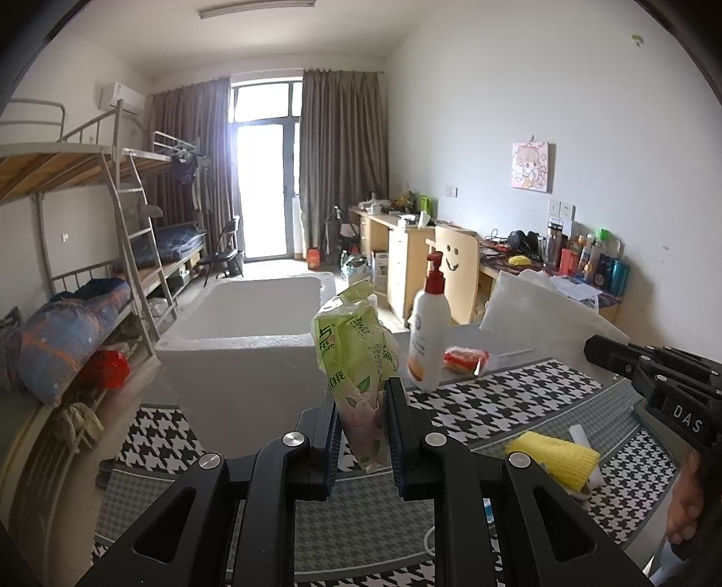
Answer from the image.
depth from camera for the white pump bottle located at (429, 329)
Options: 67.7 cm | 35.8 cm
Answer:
35.8 cm
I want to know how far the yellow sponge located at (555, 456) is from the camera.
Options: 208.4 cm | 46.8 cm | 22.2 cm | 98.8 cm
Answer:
22.2 cm
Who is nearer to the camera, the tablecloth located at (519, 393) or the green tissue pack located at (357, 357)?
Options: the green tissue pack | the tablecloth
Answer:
the green tissue pack
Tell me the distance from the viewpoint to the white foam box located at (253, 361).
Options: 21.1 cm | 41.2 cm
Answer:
21.1 cm
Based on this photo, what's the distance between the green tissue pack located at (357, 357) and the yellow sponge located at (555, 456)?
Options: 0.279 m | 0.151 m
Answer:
0.279 m
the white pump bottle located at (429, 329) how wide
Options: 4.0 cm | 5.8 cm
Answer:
5.8 cm
